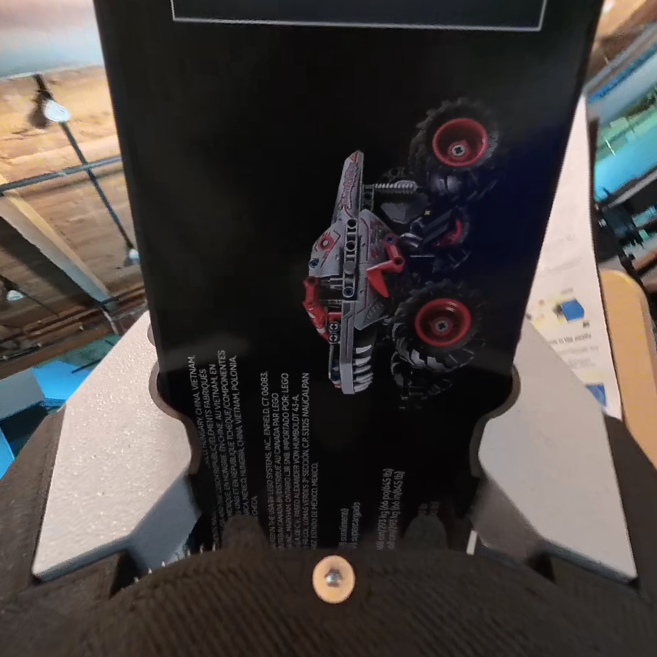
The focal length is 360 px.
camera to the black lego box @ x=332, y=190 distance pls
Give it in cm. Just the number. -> 7.0
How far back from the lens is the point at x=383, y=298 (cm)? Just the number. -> 7.9
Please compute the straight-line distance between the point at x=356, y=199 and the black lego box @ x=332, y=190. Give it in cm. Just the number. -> 0.5
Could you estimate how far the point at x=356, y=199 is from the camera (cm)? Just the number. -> 7.1
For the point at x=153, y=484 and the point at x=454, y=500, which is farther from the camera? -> point at x=454, y=500
